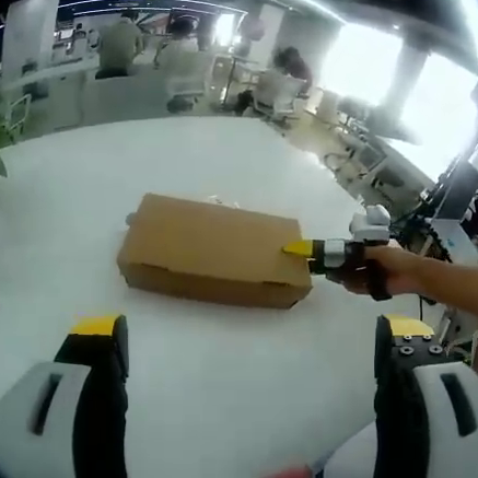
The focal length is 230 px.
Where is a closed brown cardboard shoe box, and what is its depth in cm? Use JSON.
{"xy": [211, 260], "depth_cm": 33.5}
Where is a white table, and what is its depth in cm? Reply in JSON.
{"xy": [213, 392], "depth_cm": 26.7}
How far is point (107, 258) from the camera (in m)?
0.380
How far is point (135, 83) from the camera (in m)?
0.894
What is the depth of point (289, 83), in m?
2.645
